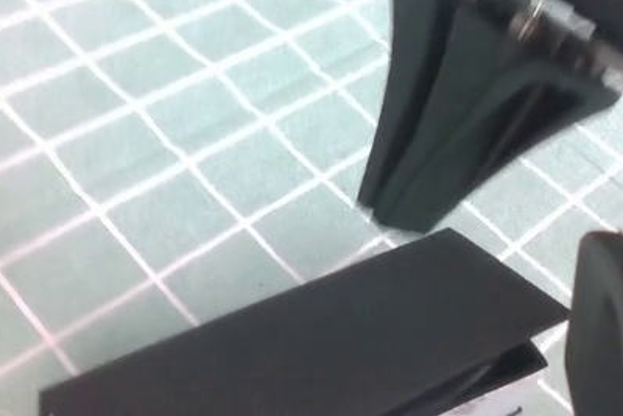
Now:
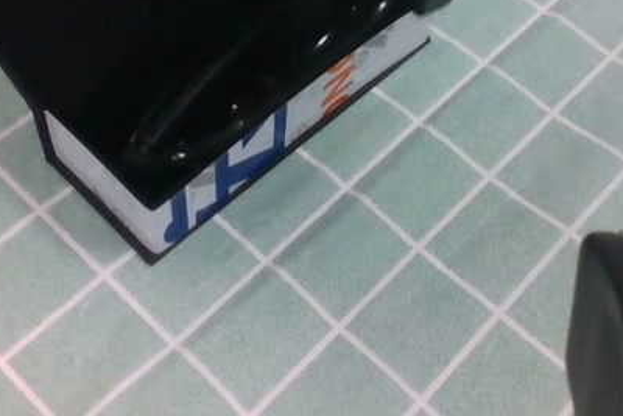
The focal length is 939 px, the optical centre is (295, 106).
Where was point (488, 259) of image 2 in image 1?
out of view
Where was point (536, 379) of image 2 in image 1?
out of view
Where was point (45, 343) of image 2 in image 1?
out of view
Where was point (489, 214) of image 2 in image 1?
out of view
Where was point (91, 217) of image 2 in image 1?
out of view
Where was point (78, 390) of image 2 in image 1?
out of view
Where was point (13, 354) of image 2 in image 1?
out of view
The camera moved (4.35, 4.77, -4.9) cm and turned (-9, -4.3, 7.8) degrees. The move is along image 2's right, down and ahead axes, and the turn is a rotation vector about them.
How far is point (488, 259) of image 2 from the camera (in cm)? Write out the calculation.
In image 1: out of view, so can't triangulate
Depth ≈ 37.1 cm
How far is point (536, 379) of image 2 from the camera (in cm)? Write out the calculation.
In image 1: out of view, so can't triangulate
Depth ≈ 34.3 cm
